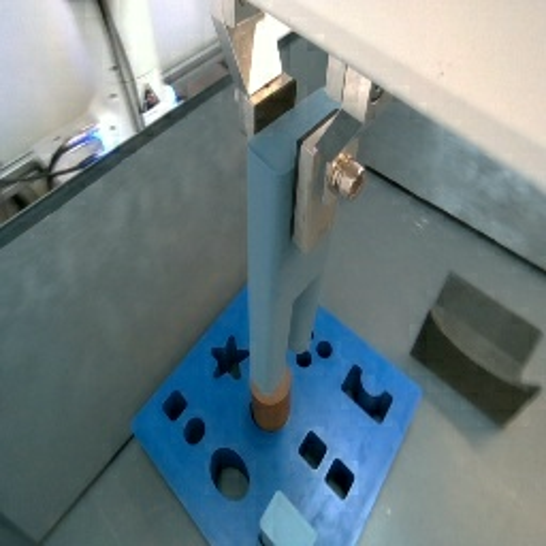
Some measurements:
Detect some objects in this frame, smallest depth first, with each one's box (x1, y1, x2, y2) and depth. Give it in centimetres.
1. brown cylinder peg: [252, 369, 292, 431], 32.4 cm
2. blue shape sorting board: [132, 290, 420, 546], 36.0 cm
3. dark gray curved block: [412, 275, 542, 424], 44.1 cm

